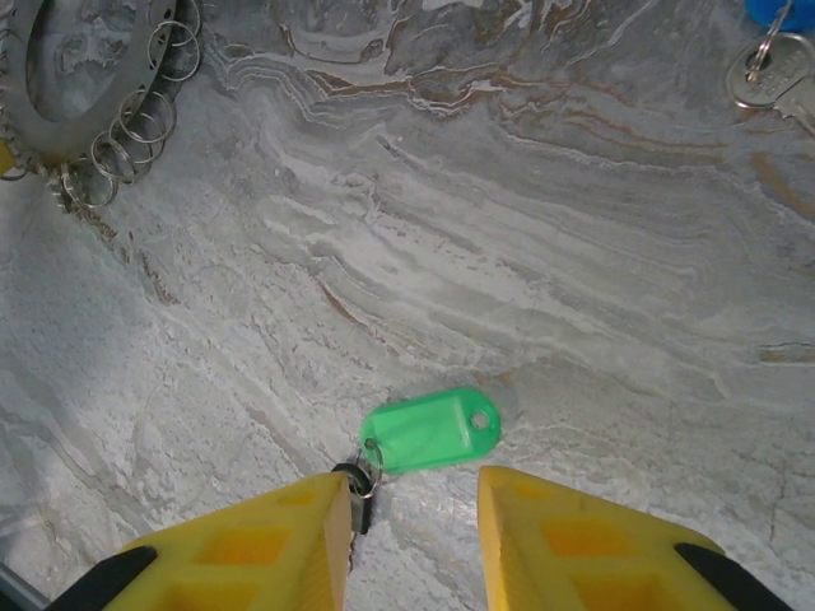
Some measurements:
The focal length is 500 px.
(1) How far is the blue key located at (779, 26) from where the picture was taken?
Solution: 120 mm
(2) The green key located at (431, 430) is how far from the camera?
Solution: 158 mm
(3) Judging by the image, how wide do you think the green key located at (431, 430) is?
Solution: 22 mm
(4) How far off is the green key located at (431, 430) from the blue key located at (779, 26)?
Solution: 141 mm
